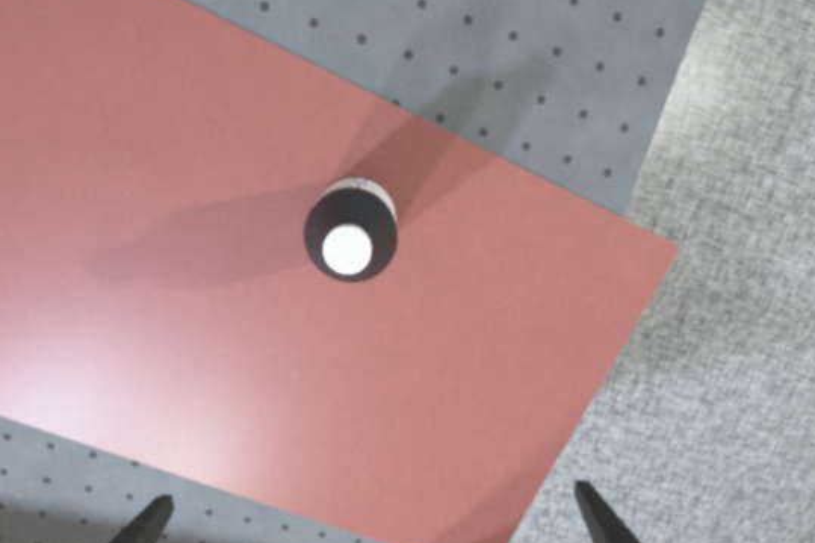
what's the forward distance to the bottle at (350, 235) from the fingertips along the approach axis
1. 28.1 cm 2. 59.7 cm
1
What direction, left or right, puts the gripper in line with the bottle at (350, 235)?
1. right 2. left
2
